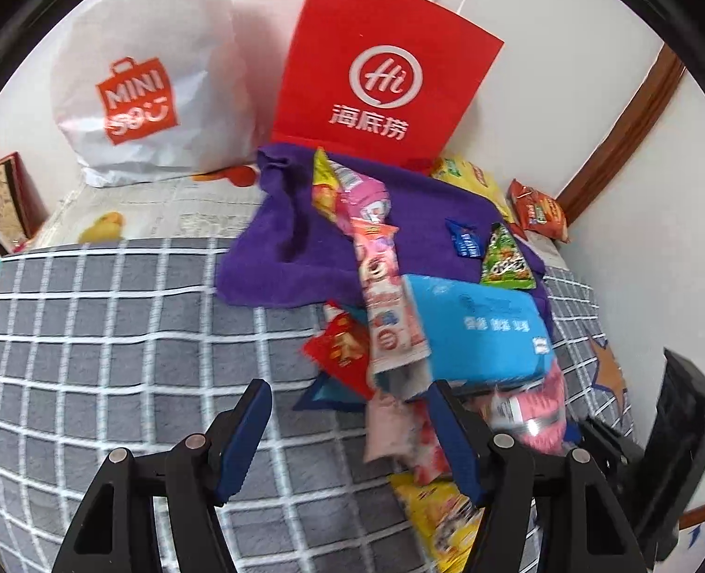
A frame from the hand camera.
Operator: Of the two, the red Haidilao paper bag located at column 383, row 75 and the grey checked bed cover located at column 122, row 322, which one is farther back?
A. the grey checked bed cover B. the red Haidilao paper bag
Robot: B. the red Haidilao paper bag
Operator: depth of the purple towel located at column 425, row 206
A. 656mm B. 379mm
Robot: B. 379mm
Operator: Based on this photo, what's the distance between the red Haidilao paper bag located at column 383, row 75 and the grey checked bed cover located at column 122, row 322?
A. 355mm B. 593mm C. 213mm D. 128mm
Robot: A. 355mm
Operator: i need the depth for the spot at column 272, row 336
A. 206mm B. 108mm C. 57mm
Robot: A. 206mm
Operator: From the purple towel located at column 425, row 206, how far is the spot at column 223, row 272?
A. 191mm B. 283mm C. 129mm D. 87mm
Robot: B. 283mm
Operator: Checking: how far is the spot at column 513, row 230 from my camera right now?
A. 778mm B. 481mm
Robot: B. 481mm
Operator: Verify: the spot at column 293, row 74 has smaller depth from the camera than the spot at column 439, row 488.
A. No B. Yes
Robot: A. No
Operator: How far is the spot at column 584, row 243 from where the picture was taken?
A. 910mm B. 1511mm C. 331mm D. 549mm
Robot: D. 549mm
